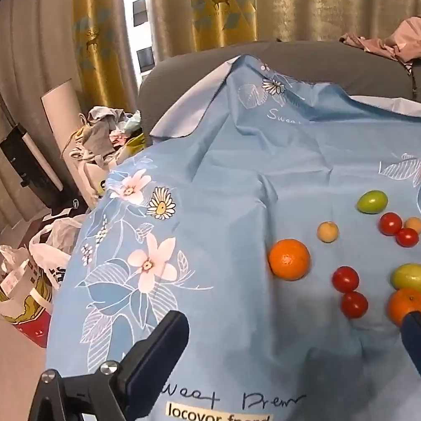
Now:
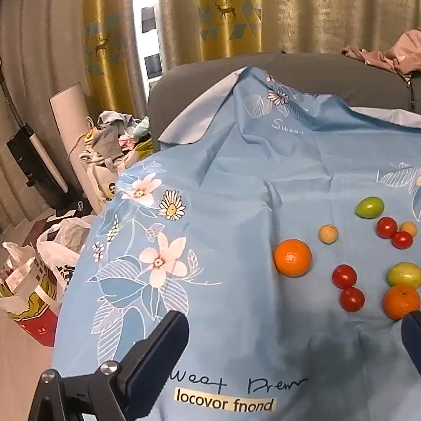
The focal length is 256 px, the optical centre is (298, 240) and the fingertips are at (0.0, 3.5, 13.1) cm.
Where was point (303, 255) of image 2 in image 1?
[300, 256]
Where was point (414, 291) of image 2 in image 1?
out of view
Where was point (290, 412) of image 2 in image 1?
out of view
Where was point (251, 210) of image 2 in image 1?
[244, 207]
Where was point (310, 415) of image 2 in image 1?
out of view
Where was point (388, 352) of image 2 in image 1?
[393, 362]
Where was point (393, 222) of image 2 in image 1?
[398, 218]
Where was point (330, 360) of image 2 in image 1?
[331, 373]
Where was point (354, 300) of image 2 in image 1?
[357, 306]
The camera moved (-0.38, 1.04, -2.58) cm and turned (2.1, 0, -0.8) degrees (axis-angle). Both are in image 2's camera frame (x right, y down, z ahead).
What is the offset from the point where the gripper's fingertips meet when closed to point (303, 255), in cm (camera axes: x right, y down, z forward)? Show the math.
In image 1: (300, 256)
Lens distortion: too large to triangulate
Depth by eye ≈ 29.5 cm
Right of the camera = (x - centre x) * depth / focal length = (303 - 298) * 29.5 / 256 = 0.6 cm
Down from the camera = (y - centre y) * depth / focal length = (255 - 240) * 29.5 / 256 = 1.7 cm
Offset = (right, down, depth) - fingertips = (0.6, 1.7, 29.5) - (0.0, 3.5, 13.1) = (0.6, -1.8, 16.4) cm
If I closed now, would that point be between the fingertips? no
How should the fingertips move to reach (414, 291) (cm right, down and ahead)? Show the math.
In image 1: out of view, so can't triangulate
Depth by eye ≈ 25.8 cm
Right of the camera ≈ 12.9 cm
Down from the camera ≈ 5.6 cm
Offset = (right, down, depth) - fingertips = (12.9, 5.6, 25.8) - (0.0, 3.5, 13.1) = (12.9, 2.1, 12.7) cm
If I closed now, would that point be between the fingertips? no
